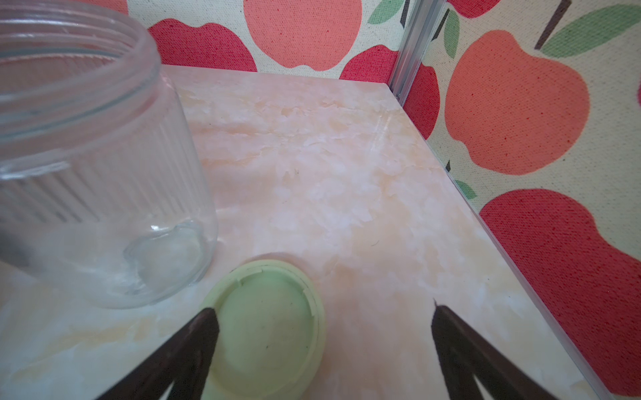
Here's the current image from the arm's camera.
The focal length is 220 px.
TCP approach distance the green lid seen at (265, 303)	1.6 in
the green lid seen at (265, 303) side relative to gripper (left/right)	Left
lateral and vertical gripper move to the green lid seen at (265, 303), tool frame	1.5 in to the left, 1.7 in down
